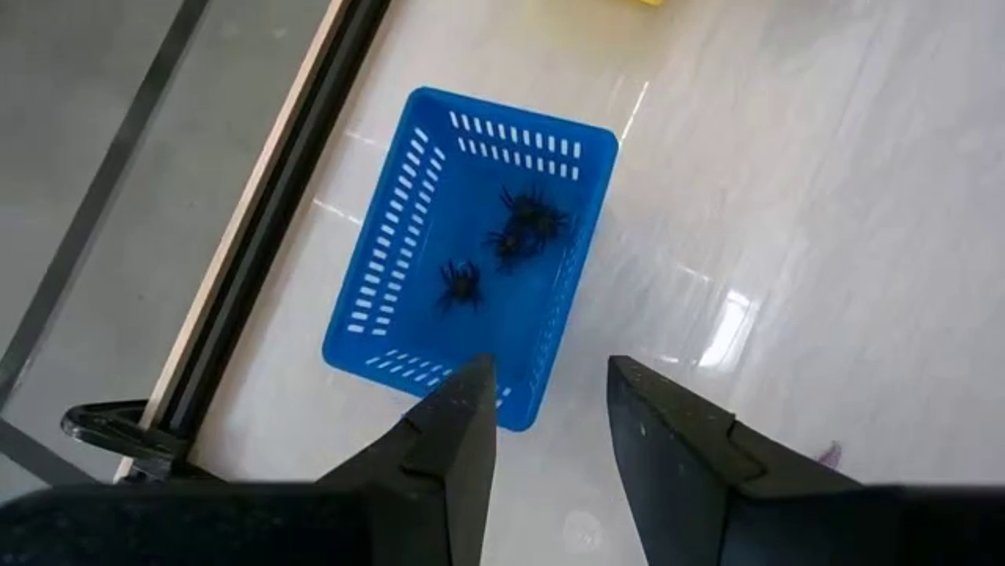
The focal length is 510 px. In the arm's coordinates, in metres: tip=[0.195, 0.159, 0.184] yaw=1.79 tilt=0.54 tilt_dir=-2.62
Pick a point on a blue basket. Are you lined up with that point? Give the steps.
Blue basket: pixel (394, 253)
Going straight down, the gripper lands at: (584, 375)
Gap right in the picture ~ -0.104 m
Gap up in the picture ~ 0.068 m
Picture right, in the arm's axes = (cos(yaw), sin(yaw)) = (cos(1.79), sin(1.79)) = (-0.217, 0.976)
Picture up, in the arm's axes = (-sin(yaw), cos(yaw)) = (-0.976, -0.217)
Move = gap right * picture right + gap up * picture up = -0.104 * (-0.217, 0.976) + 0.068 * (-0.976, -0.217) = (-0.044, -0.116) m
Target = tip + move = (0.195, 0.159) + (-0.044, -0.116) = (0.151, 0.043) m
Length of the move = sqrt((-0.044)**2 + (-0.116)**2) = 0.124 m
Lined up (within 0.02 m)? 0.124 >= 0.02, so no
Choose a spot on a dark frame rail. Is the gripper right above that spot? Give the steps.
Dark frame rail: pixel (269, 236)
Going straight down, the gripper lands at: (584, 375)
Gap right in the picture ~ -0.196 m
Gap up in the picture ~ 0.088 m
Picture right, in the arm's axes = (cos(yaw), sin(yaw)) = (cos(1.79), sin(1.79)) = (-0.217, 0.976)
Picture up, in the arm's axes = (-sin(yaw), cos(yaw)) = (-0.976, -0.217)
Move = gap right * picture right + gap up * picture up = -0.196 * (-0.217, 0.976) + 0.088 * (-0.976, -0.217) = (-0.043, -0.210) m
Target = tip + move = (0.195, 0.159) + (-0.043, -0.210) = (0.152, -0.051) m
Length of the move = sqrt((-0.043)**2 + (-0.210)**2) = 0.214 m
Lined up (within 0.02 m)? 0.214 >= 0.02, so no
